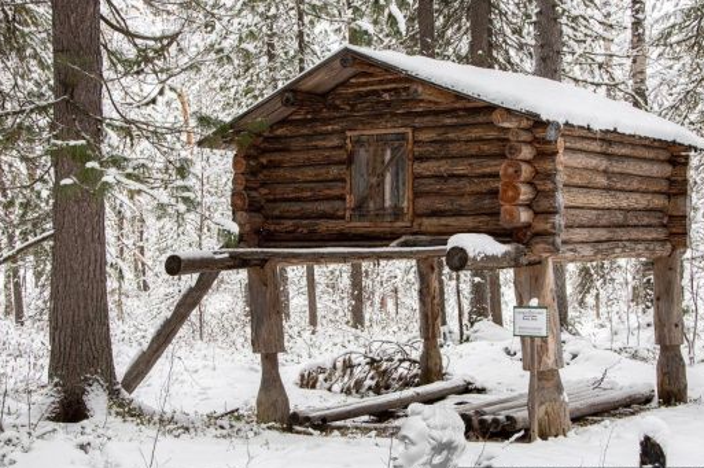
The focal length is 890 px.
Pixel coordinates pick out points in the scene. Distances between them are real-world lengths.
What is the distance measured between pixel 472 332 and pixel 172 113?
12918mm

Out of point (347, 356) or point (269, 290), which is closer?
point (269, 290)

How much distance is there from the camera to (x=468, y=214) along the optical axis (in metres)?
11.0

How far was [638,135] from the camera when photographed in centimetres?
1207

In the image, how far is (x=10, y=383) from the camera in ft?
47.0

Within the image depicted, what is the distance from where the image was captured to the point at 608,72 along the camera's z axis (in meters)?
19.8

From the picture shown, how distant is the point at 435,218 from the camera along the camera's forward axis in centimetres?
1127

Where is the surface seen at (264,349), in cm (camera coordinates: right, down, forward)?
(-125, 165, 1266)

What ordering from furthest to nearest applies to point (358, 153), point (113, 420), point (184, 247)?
point (184, 247)
point (358, 153)
point (113, 420)

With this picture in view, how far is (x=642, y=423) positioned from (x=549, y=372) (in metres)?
4.15

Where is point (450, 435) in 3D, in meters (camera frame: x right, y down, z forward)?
(0.41, 0.83, 3.65)

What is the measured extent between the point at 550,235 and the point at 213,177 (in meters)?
17.4

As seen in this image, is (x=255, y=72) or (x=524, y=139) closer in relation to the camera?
(x=524, y=139)

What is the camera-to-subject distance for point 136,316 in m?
30.4

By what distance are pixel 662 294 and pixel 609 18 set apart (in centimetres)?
1130

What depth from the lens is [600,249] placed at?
1194 cm

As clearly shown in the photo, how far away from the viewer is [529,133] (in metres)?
10.6

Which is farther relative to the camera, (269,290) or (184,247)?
(184,247)

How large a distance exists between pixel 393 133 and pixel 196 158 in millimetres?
15581

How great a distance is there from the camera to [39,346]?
19.2 meters

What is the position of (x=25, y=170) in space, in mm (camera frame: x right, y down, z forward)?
(-6303, -1218, 17193)

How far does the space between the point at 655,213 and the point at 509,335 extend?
5.89 metres

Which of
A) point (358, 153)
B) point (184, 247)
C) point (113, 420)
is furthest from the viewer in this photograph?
point (184, 247)
